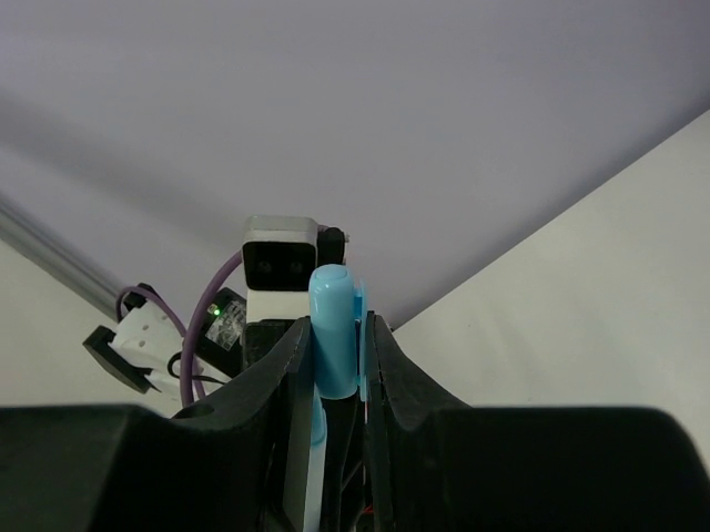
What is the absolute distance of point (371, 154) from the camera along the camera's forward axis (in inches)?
24.63

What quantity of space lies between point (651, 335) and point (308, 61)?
503 millimetres

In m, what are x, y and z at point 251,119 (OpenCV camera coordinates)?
(-0.144, -0.205, 0.595)

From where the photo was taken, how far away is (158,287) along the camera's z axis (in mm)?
721

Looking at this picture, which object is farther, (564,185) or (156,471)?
(564,185)

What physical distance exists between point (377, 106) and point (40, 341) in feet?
2.348

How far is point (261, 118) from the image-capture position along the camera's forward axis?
0.595m

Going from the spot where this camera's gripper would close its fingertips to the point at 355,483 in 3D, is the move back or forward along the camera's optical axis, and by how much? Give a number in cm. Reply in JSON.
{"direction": "forward", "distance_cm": 9.7}

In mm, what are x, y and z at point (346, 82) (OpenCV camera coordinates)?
(-14, -247, 578)

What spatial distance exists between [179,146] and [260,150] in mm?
112

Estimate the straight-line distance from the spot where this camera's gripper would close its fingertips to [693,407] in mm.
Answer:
359

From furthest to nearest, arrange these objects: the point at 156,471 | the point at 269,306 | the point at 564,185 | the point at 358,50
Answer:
1. the point at 564,185
2. the point at 358,50
3. the point at 269,306
4. the point at 156,471

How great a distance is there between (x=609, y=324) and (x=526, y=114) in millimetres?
310

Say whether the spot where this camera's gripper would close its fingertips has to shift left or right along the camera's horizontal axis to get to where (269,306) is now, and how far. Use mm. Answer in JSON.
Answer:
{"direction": "left", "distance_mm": 46}

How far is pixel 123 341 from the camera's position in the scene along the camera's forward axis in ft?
1.492

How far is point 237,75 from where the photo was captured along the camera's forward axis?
56.6 centimetres

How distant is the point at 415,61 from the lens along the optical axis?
569 mm

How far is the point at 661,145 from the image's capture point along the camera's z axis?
0.602 meters

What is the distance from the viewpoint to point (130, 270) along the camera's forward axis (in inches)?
27.73

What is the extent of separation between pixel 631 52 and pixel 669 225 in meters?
0.246

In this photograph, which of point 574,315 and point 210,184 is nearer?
point 574,315

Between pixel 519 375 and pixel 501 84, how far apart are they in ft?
1.244

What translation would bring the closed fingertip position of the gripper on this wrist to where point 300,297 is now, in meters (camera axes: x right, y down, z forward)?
(-0.028, -0.003, 0.108)

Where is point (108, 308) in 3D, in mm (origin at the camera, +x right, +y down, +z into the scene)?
(-424, 67, 741)

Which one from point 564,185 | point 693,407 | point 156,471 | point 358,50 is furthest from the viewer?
point 564,185

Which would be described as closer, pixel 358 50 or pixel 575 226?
pixel 358 50

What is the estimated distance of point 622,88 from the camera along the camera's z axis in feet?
1.938
